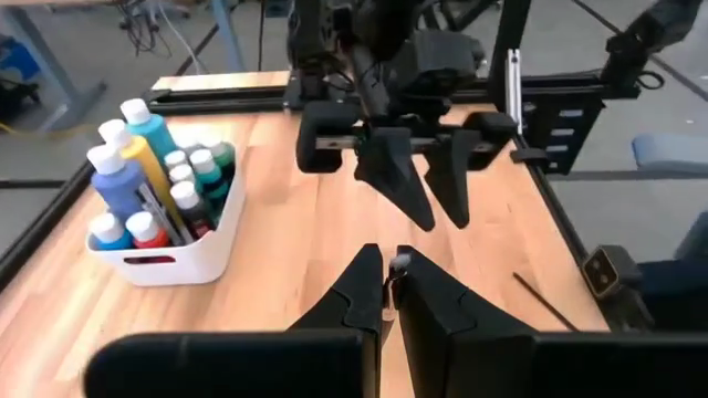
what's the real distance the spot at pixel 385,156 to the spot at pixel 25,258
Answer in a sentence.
A straight line from the spot at pixel 385,156 to the spot at pixel 25,258 would be 53.4 cm long.
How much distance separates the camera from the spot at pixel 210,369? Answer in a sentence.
Looking through the camera, the spot at pixel 210,369 is about 3.5 cm away.
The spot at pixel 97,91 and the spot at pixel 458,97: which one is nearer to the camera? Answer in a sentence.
When the spot at pixel 97,91 and the spot at pixel 458,97 are compared by distance to the camera, the closer is the spot at pixel 458,97.
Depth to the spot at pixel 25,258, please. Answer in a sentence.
Seen from the camera, the spot at pixel 25,258 lies at a depth of 48.6 cm.
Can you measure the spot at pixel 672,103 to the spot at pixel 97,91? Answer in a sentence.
From the spot at pixel 672,103 to the spot at pixel 97,91 it is 406.5 cm.
